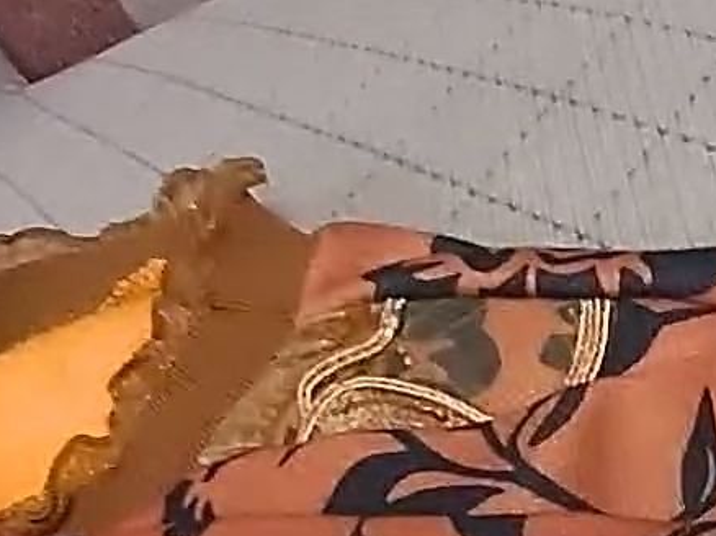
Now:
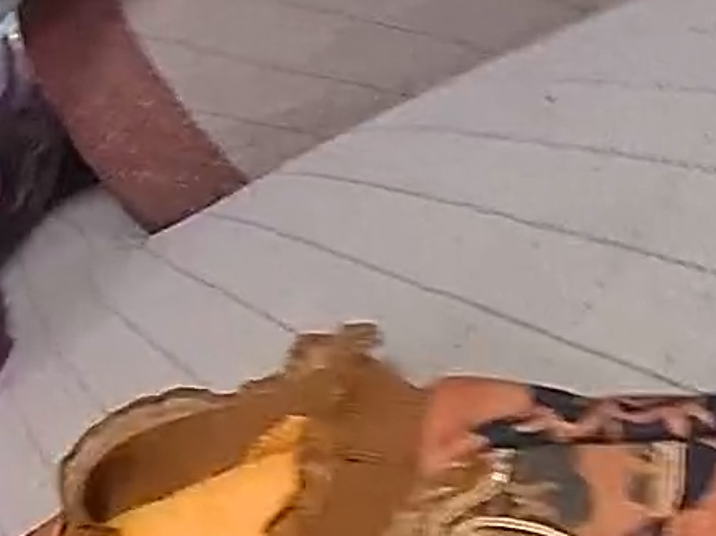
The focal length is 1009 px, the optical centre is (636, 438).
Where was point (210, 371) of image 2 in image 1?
[72, 216]
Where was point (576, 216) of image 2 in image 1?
[498, 65]
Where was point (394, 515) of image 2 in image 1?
[260, 372]
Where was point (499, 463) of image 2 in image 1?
[389, 315]
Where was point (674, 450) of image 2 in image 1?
[600, 308]
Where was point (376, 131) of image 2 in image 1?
out of view
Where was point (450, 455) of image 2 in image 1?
[332, 304]
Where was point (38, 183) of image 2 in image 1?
out of view
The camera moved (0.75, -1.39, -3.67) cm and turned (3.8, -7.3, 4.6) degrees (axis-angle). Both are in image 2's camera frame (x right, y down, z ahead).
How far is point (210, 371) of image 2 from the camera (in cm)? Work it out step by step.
Match in image 1: (72, 216)
Lens distortion: too large to triangulate
Depth by eye ≈ 34.9 cm
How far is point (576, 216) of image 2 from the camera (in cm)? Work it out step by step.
Match in image 1: (498, 65)
Lens distortion: too large to triangulate
Depth by eye ≈ 30.9 cm
